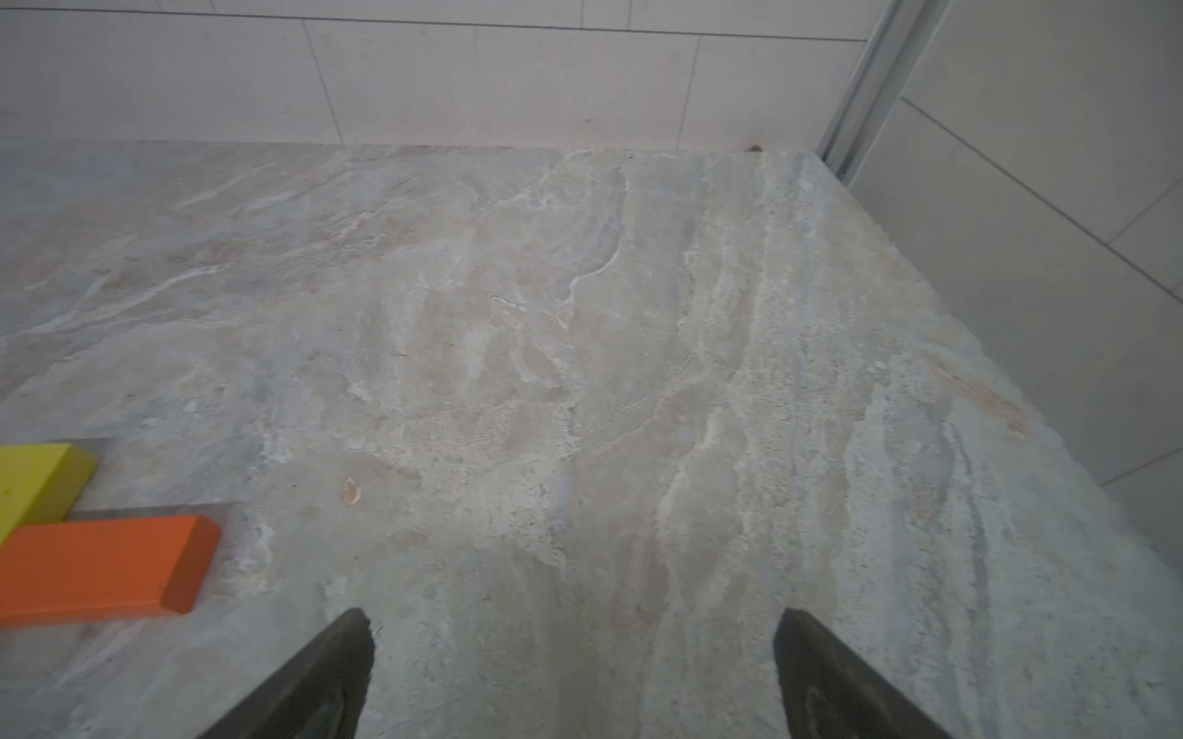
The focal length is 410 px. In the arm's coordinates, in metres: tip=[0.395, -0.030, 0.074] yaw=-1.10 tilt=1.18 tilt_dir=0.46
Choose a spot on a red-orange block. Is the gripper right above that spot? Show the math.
Red-orange block: at (84, 571)
Where the gripper would land: (570, 678)
Offset right in the image ≈ -0.168 m
Offset up in the image ≈ 0.025 m
Image right, in the arm's axes = (cos(yaw), sin(yaw)) = (cos(-1.10), sin(-1.10)) = (0.454, -0.891)
Image up, in the arm's axes = (-sin(yaw), cos(yaw)) = (0.891, 0.454)
Move = offset right × image right + offset up × image up = -0.168 × (0.454, -0.891) + 0.025 × (0.891, 0.454) = (-0.054, 0.161) m
Target = tip + move = (0.395, -0.030) + (-0.054, 0.161) = (0.341, 0.131) m
Distance to move = √((-0.054)² + 0.161²) = 0.170 m
Lined up (within 0.02 m)? 0.170 ≥ 0.02, so no
